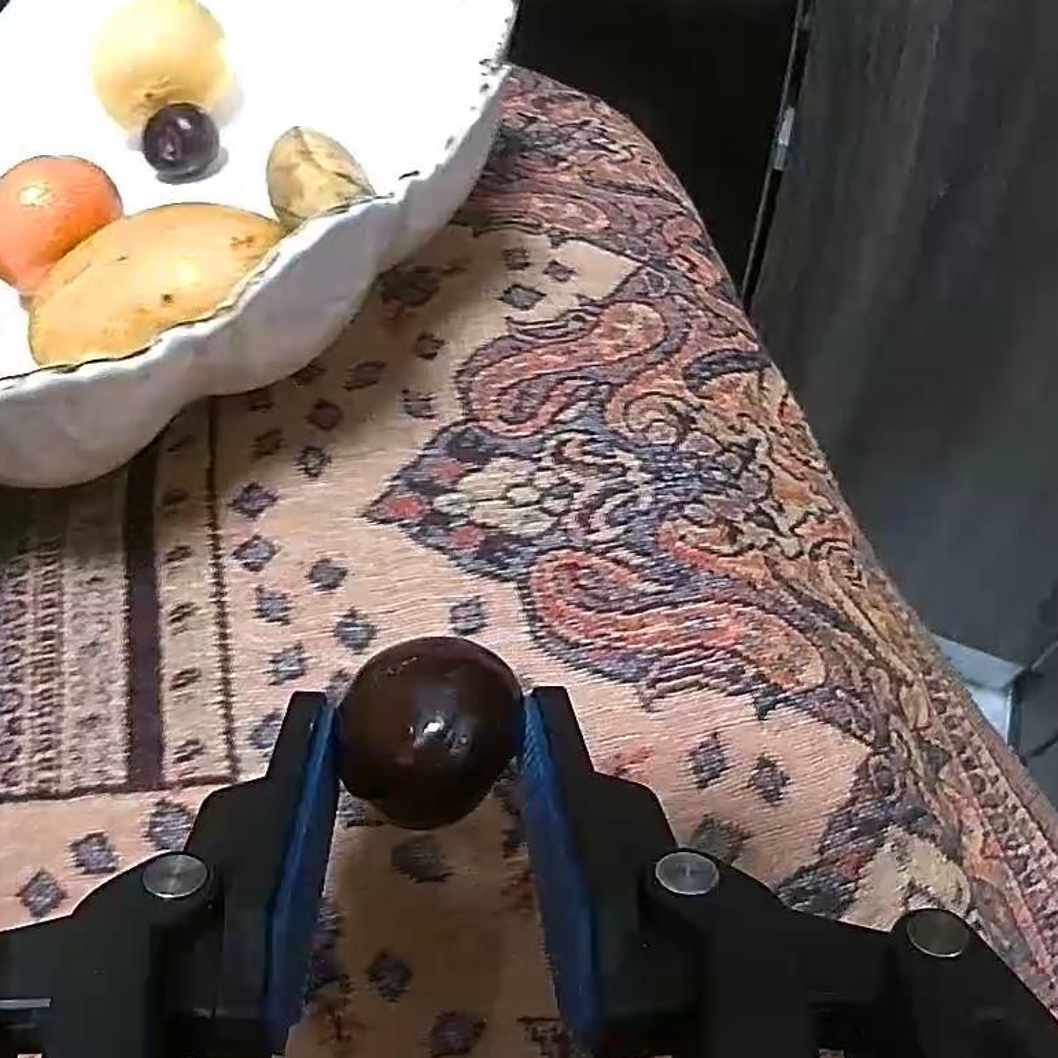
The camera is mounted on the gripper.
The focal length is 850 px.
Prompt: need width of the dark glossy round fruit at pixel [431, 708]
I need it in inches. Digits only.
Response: 1.0

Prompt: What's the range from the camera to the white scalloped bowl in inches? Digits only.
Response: 10.5

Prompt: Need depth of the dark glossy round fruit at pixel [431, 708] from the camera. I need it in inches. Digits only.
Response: 4.4

